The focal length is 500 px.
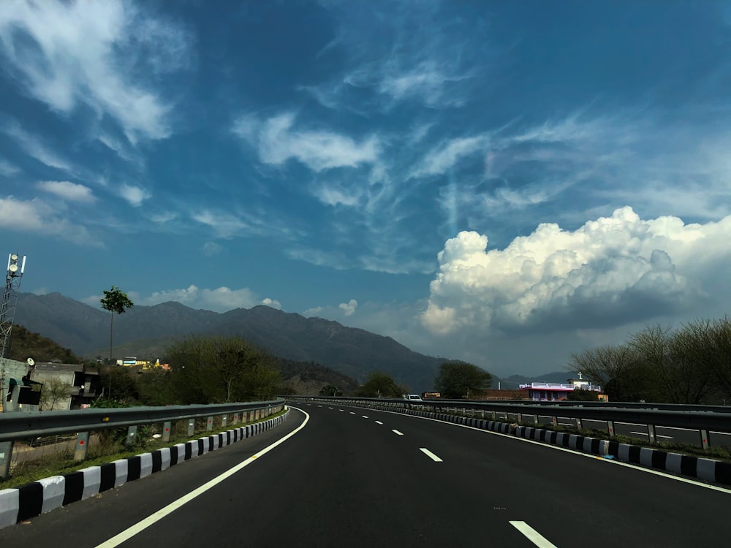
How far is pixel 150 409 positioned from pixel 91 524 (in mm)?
5216

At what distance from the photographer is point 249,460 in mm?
10859

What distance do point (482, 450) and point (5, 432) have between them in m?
10.4

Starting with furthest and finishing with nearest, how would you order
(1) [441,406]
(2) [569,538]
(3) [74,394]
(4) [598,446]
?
(3) [74,394]
(1) [441,406]
(4) [598,446]
(2) [569,538]

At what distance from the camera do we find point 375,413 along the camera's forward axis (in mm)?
40031

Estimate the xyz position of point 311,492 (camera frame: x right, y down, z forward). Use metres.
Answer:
(-0.79, 3.20, 7.31)

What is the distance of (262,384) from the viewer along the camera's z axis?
47562 millimetres

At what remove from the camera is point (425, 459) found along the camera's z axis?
1105cm

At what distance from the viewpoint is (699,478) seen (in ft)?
28.7

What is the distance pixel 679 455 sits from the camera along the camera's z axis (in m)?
9.41

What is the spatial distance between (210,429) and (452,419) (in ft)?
55.4

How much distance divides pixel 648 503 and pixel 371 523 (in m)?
3.89

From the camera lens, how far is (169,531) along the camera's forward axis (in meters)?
5.21

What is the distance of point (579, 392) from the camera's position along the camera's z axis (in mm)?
68312

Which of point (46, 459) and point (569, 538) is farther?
point (46, 459)

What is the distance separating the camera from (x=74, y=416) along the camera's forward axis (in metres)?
7.62

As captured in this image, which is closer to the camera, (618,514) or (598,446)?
(618,514)

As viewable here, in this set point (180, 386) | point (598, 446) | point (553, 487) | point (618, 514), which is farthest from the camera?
point (180, 386)

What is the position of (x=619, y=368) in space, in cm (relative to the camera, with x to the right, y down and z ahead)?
(2638, 983, 5200)

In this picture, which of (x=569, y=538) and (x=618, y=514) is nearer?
(x=569, y=538)

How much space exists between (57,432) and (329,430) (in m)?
13.8

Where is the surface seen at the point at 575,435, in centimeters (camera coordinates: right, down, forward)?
(585, 451, 1394)

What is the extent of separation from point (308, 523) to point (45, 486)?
320 cm
